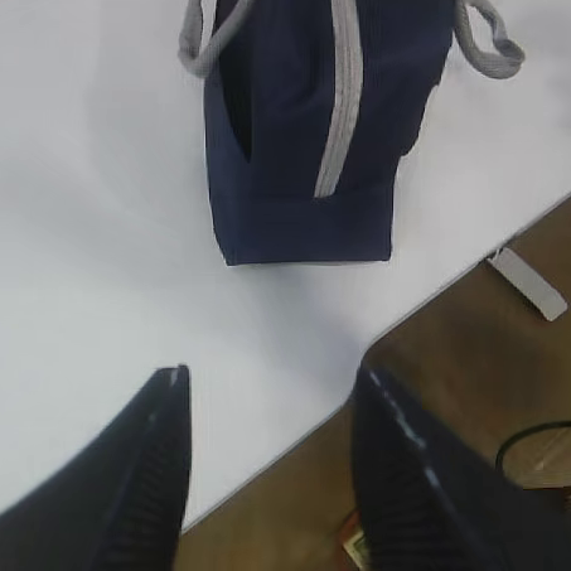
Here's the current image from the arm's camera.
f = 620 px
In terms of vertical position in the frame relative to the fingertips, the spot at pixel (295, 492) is further down.
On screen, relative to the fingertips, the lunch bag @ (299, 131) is higher.
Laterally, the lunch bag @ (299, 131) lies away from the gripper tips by 1.8 cm right.
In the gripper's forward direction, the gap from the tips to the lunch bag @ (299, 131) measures 26.4 cm.
